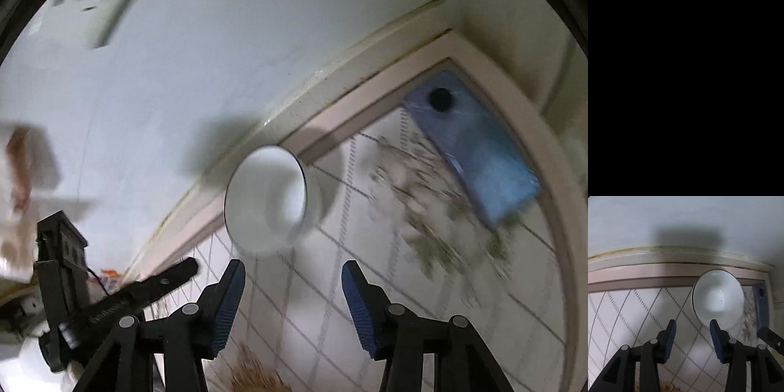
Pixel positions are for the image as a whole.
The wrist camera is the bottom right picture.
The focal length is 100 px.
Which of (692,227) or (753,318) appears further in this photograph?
(753,318)

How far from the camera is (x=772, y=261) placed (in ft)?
0.782

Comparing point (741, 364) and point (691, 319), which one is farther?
point (691, 319)

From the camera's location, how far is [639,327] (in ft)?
0.599

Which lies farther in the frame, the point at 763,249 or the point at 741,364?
the point at 763,249

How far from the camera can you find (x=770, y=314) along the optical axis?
0.930 ft

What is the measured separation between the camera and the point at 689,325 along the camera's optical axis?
0.209 m

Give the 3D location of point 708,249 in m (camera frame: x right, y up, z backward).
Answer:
(0.048, 0.096, -0.200)

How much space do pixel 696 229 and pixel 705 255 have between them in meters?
0.074

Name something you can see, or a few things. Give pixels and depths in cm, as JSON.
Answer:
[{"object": "wall", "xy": [674, 216], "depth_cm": 10.7}, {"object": "white bowl", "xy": [718, 299], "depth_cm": 20.2}, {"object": "checked tablecloth", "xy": [625, 315], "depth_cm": 17.9}]

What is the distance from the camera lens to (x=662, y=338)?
0.079m

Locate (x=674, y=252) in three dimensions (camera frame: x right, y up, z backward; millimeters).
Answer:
(-23, 81, -185)

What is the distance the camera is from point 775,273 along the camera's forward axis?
291mm

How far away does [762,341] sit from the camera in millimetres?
258

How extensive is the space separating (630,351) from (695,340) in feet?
0.554

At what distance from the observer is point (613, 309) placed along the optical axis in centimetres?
17.2

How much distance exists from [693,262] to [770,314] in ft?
1.148

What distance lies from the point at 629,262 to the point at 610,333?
0.527 ft
